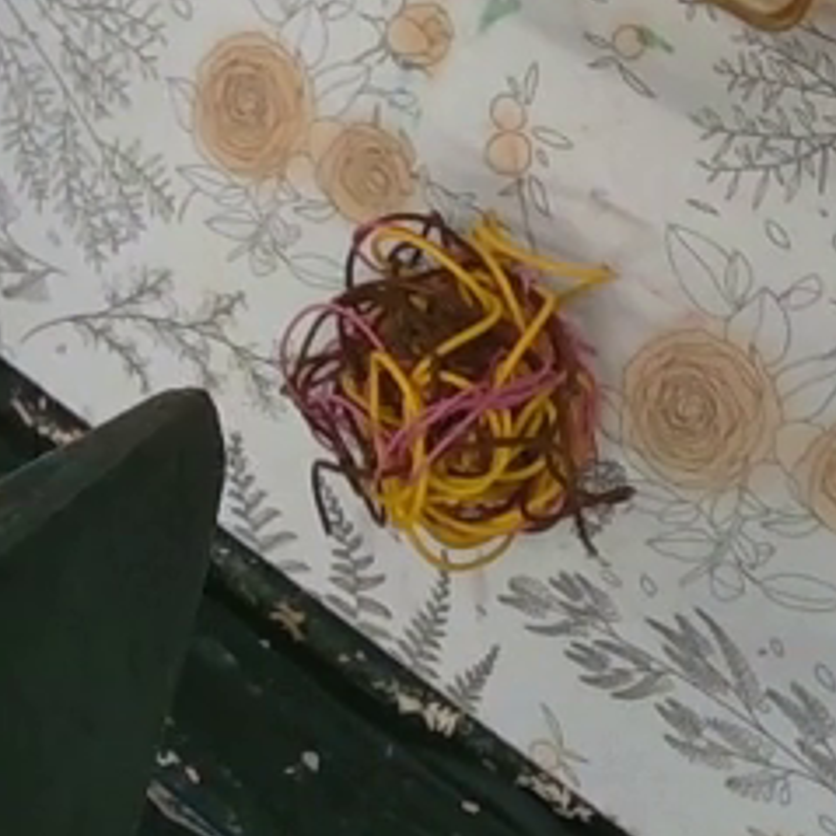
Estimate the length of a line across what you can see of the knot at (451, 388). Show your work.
Real size ≈ 7.0 cm
Endpoints: (297, 405), (589, 373)
Apparent size = √((589 − 297)² + (405 − 373)²) = 294 px
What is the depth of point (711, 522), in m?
0.329
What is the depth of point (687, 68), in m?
0.320
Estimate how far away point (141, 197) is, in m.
0.393
